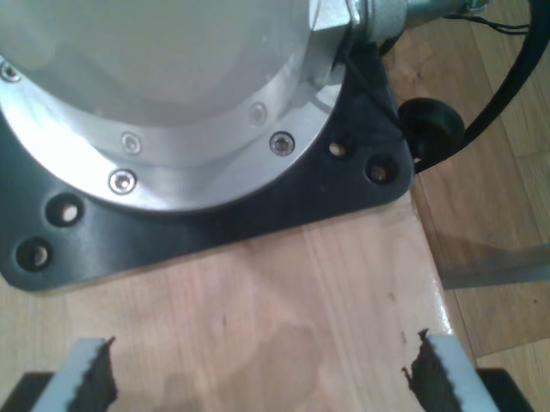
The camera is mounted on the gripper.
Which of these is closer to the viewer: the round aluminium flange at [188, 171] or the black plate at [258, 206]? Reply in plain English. Pretty sure it's the round aluminium flange.
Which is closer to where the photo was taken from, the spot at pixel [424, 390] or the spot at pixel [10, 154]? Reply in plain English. Looks like the spot at pixel [424, 390].
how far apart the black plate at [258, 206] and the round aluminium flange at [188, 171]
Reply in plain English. Somewhere around 0.032 metres.
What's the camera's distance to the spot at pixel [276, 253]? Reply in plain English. I'd say 0.185 metres.
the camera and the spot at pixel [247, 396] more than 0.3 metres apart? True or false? False
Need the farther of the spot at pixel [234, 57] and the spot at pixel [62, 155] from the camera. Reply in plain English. The spot at pixel [62, 155].
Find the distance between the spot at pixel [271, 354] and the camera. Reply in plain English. It's 0.180 metres away.
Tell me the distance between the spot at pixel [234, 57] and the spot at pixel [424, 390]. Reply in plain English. Estimated: 0.085 metres.
